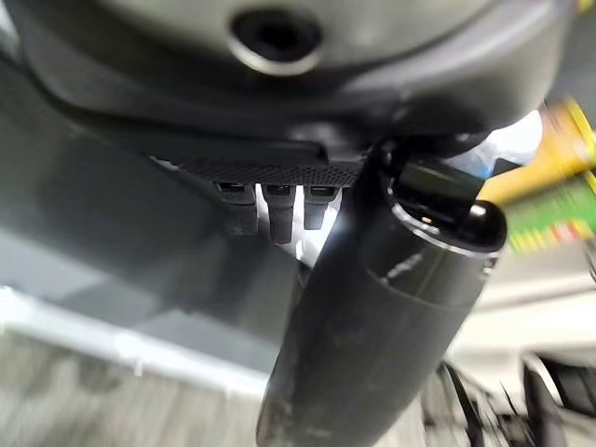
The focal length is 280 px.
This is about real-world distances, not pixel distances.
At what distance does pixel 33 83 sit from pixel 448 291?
0.091m

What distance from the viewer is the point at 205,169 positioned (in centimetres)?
7.2

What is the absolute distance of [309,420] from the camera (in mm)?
87

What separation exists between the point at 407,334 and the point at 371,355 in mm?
11

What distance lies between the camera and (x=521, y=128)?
0.066 meters

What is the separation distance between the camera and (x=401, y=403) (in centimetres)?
8.0

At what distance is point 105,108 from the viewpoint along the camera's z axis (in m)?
0.053

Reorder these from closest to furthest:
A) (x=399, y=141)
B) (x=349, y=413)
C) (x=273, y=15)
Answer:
1. (x=273, y=15)
2. (x=399, y=141)
3. (x=349, y=413)

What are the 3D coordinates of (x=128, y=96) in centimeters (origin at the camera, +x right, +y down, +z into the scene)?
(-3.3, -2.5, 5.1)

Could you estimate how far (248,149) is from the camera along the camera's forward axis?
61 millimetres

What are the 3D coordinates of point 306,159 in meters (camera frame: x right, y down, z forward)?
(-0.001, -0.017, 0.063)

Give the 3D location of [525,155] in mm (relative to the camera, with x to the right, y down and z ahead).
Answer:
(51, -19, 67)

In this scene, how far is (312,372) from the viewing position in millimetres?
81

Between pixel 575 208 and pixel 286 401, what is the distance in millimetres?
378

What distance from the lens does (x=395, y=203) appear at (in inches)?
2.40

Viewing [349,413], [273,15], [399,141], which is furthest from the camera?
[349,413]

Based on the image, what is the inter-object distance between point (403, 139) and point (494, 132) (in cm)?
1.9

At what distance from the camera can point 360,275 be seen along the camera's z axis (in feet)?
0.219

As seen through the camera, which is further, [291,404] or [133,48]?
[291,404]

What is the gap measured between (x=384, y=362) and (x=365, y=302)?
0.059ft

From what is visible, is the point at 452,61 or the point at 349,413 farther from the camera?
the point at 349,413

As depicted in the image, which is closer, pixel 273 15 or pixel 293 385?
pixel 273 15
